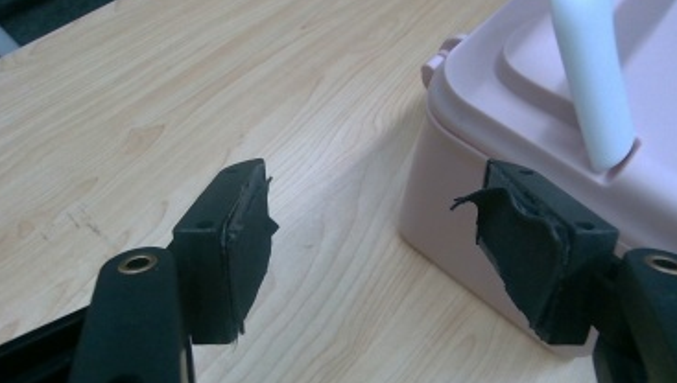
Does the spot at (207, 72) or the box seen at (674, 115) sit farther from the camera?
Answer: the spot at (207, 72)
The spot at (316, 297): how much farther than the spot at (264, 225)?
Answer: 165 mm
How far does the camera sit from the spot at (172, 317)?
Answer: 60 mm
Is the spot at (157, 218) further away from the camera than the spot at (277, 352)? Write 1 for yes and 0 for no.
Answer: 1
What's the camera's distance to the spot at (227, 348)?
Answer: 247 mm
dist the box seen at (674, 115) to the spot at (157, 218)?
Answer: 304 mm
